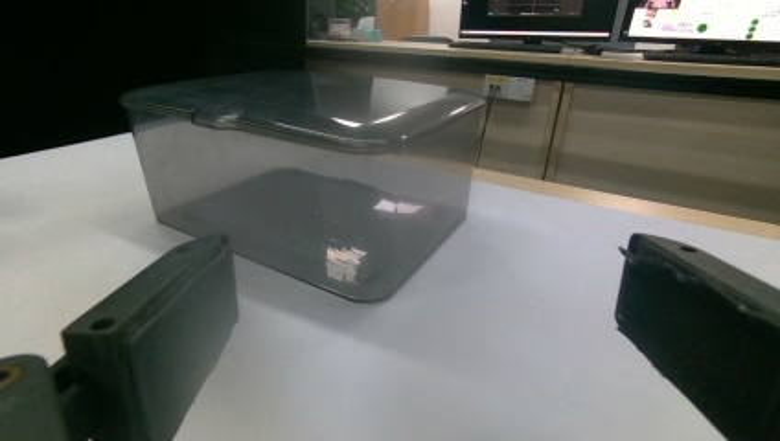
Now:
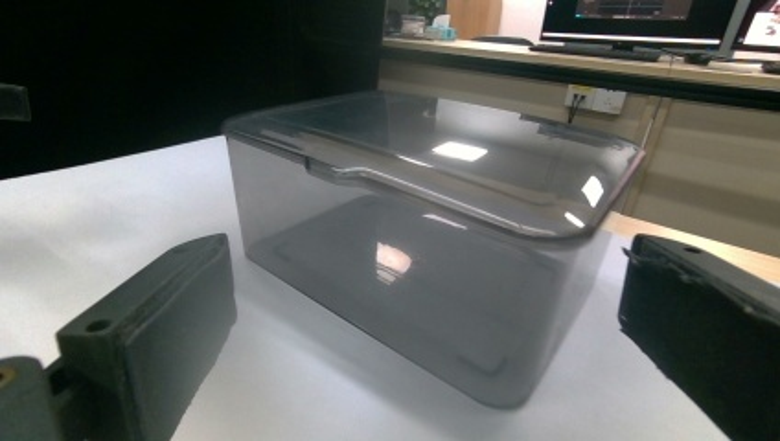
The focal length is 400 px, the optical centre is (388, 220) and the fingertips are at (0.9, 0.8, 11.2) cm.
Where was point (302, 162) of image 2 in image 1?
[189, 118]
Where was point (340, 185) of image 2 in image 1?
[221, 130]
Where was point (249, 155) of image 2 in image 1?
[146, 122]
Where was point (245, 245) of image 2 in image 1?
[156, 212]
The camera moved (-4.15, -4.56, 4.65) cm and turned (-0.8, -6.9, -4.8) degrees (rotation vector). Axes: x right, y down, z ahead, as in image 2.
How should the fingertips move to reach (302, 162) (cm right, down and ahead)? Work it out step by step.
In image 1: (189, 118)
Lens distortion: small
With the camera's turn undone = (189, 118) rotated by (0.8, 6.9, 4.8) degrees = (254, 104)
Disparity in y = 104 − 162 = -58 px
Pixels from centre = 104 − 220 = -116 px
Depth = (focal length × move down − pixels from centre × move ahead) / disparity = (400 × (-4.56) − (-116) × 4.65) / (-58) = (-1824 − (-539.4)) / (-58) = -1284.6 / (-58) = 22.1 cm
Right of the camera = (x − centre x) × depth / focal length = (302 − 388) × 22.1 / 400 = -4.8 cm
Down from the camera = (y − centre y) × depth / focal length = (162 − 220) × 22.1 / 400 = -3.2 cm
From the fingertips = (right, down, depth) − fingertips = (-4.8, -3.2, 22.1) − (0.9, 0.8, 11.2) = (-5.7, -4.0, 10.9) cm
Between the fingers? no
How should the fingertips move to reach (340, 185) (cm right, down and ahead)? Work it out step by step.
In image 1: (221, 130)
Lens distortion: small
With the camera's turn undone = (221, 130) rotated by (0.8, 6.9, 4.8) degrees = (282, 117)
Disparity in y = 117 − 185 = -68 px
Pixels from centre = 117 − 220 = -103 px
Depth = (focal length × move down − pixels from centre × move ahead) / disparity = (400 × (-4.56) − (-103) × 4.65) / (-68) = (-1824 − (-478.95)) / (-68) = -1345.05 / (-68) = 19.8 cm
Right of the camera = (x − centre x) × depth / focal length = (340 − 388) × 19.8 / 400 = -2.4 cm
Down from the camera = (y − centre y) × depth / focal length = (185 − 220) × 19.8 / 400 = -1.7 cm
From the fingertips = (right, down, depth) − fingertips = (-2.4, -1.7, 19.8) − (0.9, 0.8, 11.2) = (-3.3, -2.5, 8.6) cm
Between the fingers? no
